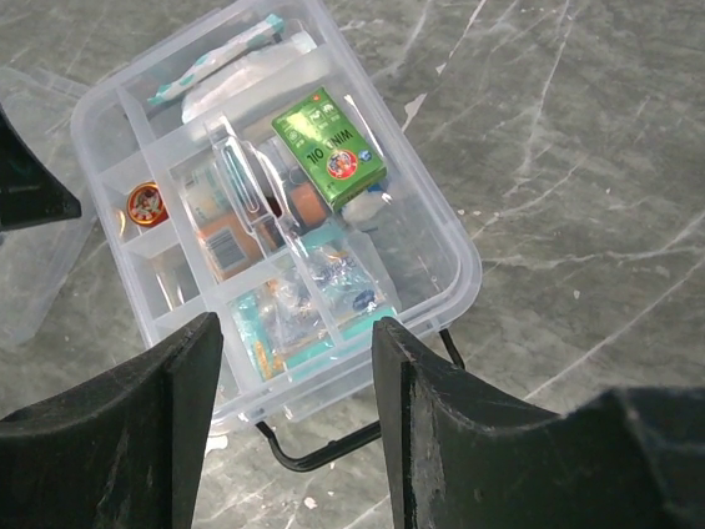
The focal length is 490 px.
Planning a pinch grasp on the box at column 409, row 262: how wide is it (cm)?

Around 15.9 centimetres, I'd say.

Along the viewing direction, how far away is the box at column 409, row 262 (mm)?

I'd say 350 millimetres.

